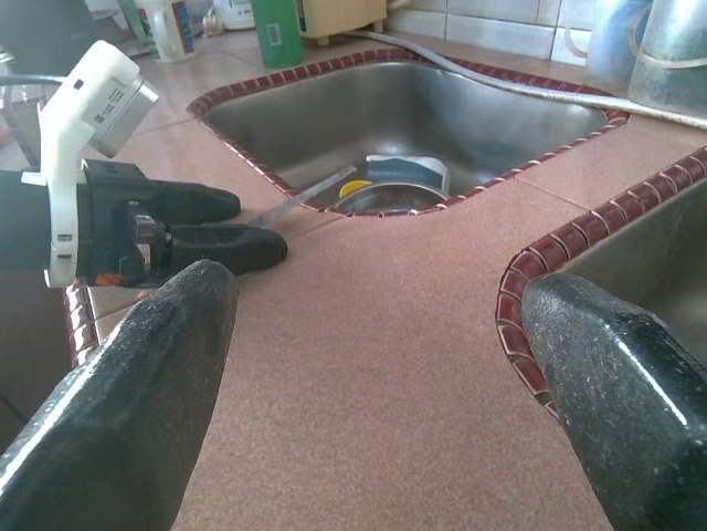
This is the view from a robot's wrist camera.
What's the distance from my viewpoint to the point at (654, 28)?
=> Looks like 13.7 in.
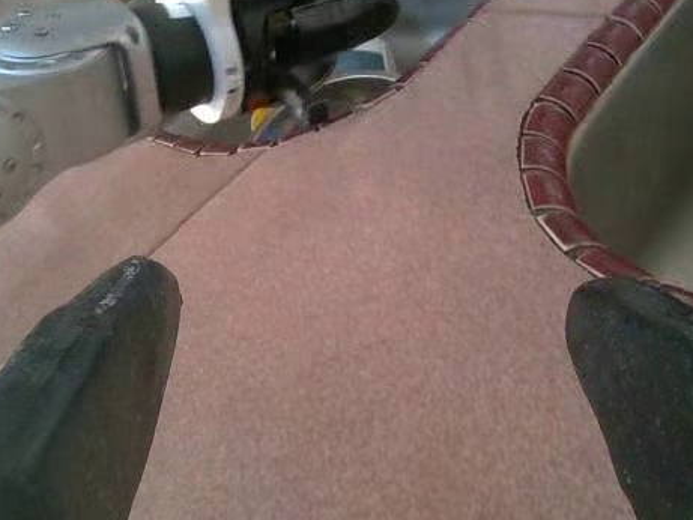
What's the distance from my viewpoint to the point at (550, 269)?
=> Looks like 7.0 in.
